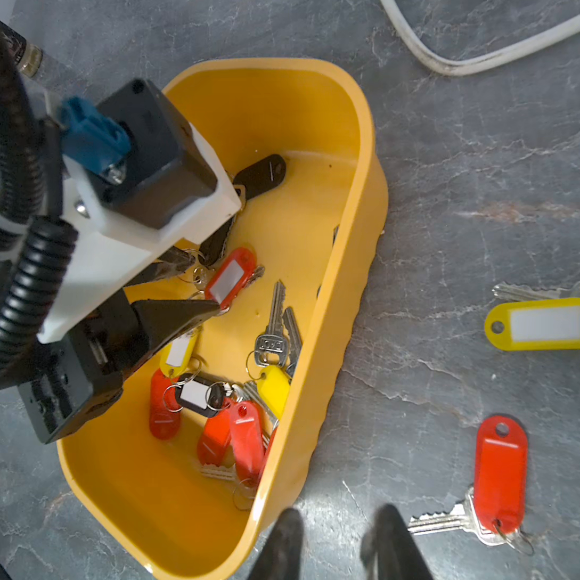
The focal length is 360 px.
Operator: Still short of the yellow-tagged key @ (553, 324) after the jaws advance 0.2 meters straight ahead? True or false?
Robot: false
Operator: Lateral shift needed to align the end effector with the yellow-tagged key @ (553, 324)?
Robot: right by 0.099 meters
Operator: Is the yellow storage box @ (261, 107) left or right of the robot hand?
Robot: left
Operator: Is it the red-tagged key @ (499, 478) or the yellow tag @ (169, 362) that's closer to the gripper fingers?
Robot: the red-tagged key
Operator: How much approach distance remains between the fingertips and the yellow storage box?
Robot: about 0.178 meters
Operator: In the image, to point at the yellow storage box, up or down for the end effector?
Robot: up
Operator: Tell me the up/down offset of the yellow-tagged key @ (553, 324) relative to the end effector's line of sight in the wrist image.
Robot: up by 0.008 meters
